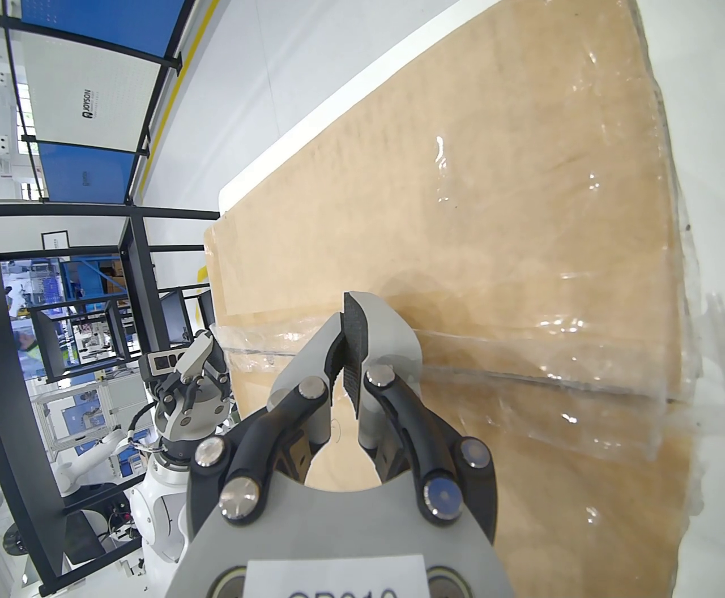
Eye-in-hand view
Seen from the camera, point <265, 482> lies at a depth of 64 millimeters.
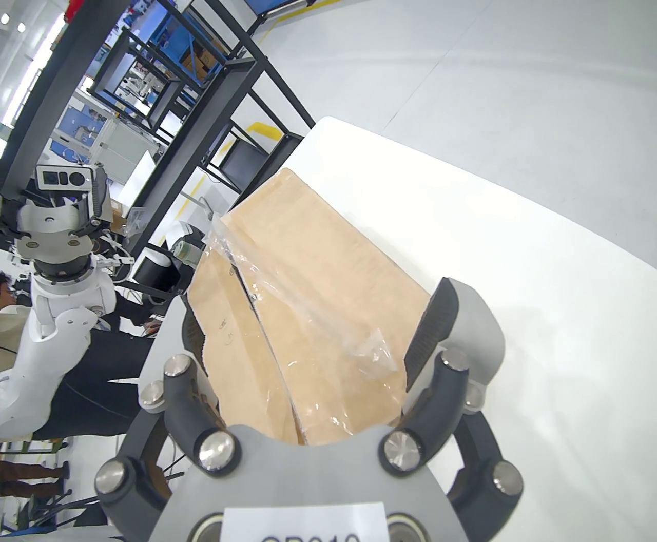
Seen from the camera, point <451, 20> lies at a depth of 1222 millimeters.
